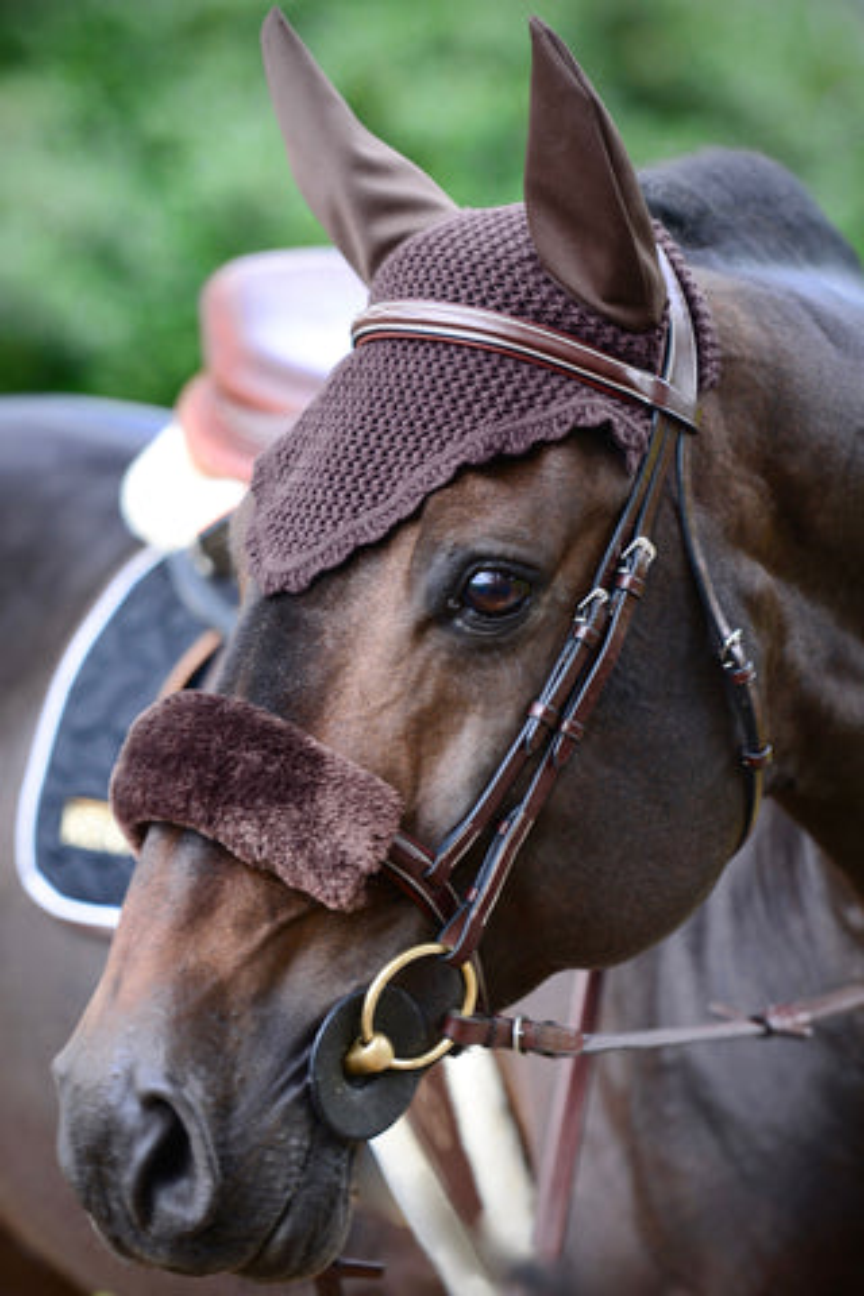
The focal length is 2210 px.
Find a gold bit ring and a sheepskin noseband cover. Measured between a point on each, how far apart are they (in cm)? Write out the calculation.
Gold bit ring: at (379, 1043), depth ≈ 136.5 cm
Sheepskin noseband cover: at (257, 795), depth ≈ 133.4 cm
Gap across the image ≈ 17.1 cm
Depth gap = 136.5 - 133.4 = 3.1 cm
Total distance = sqrt(gap across the image^2 + depth gap^2) = sqrt(17.1^2 + 3.1^2) = 17.4 cm
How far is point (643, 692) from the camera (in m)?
1.46
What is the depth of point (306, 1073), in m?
1.36
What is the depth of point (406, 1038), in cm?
139.3
